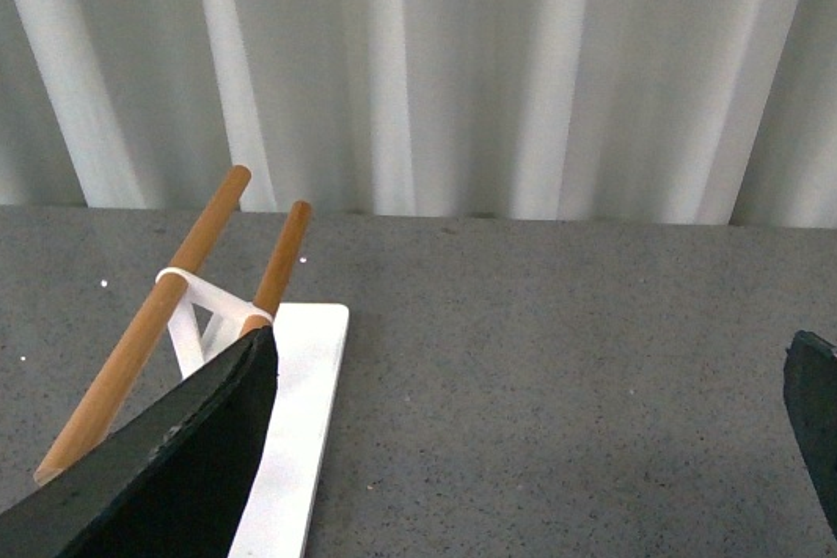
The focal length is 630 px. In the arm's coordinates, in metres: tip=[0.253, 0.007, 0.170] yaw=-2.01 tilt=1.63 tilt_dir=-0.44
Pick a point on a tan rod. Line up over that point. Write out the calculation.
Tan rod: at (85, 429)
Going straight down, the gripper lands: below the picture
Error right in the picture ≈ -0.157 m
Error up in the picture ≈ 0.104 m
Picture right, in the arm's axes = (cos(yaw), sin(yaw)) = (cos(-2.01), sin(-2.01)) = (-0.425, -0.905)
Picture up, in the arm's axes = (-sin(yaw), cos(yaw)) = (0.905, -0.425)
Move = error right × picture right + error up × picture up = -0.157 × (-0.425, -0.905) + 0.104 × (0.905, -0.425) = (0.161, 0.098) m
Goal = tip + move = (0.253, 0.007) + (0.161, 0.098) = (0.414, 0.105) m
Distance to move = √(0.161² + 0.098²) = 0.188 m
Lined up before the move (within 0.02 m)? 0.188 ≥ 0.02, so no
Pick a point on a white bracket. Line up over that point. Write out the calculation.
White bracket: at (193, 348)
Going straight down, the gripper lands: below the picture
Error right in the picture ≈ -0.163 m
Error up in the picture ≈ 0.212 m
Picture right, in the arm's axes = (cos(yaw), sin(yaw)) = (cos(-2.01), sin(-2.01)) = (-0.425, -0.905)
Picture up, in the arm's axes = (-sin(yaw), cos(yaw)) = (0.905, -0.425)
Move = error right × picture right + error up × picture up = -0.163 × (-0.425, -0.905) + 0.212 × (0.905, -0.425) = (0.261, 0.057) m
Goal = tip + move = (0.253, 0.007) + (0.261, 0.057) = (0.514, 0.064) m
Distance to move = √(0.261² + 0.057²) = 0.267 m
Lined up before the move (within 0.02 m)? 0.267 ≥ 0.02, so no
